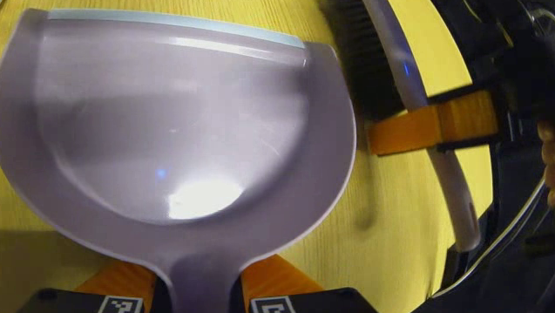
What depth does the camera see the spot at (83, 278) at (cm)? 11 cm.
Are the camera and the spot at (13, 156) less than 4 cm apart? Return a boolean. False
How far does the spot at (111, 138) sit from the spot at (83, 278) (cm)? 9 cm.
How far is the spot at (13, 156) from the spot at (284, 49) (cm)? 18 cm.
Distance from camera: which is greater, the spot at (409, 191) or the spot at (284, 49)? The spot at (409, 191).
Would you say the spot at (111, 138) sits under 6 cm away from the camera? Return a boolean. False
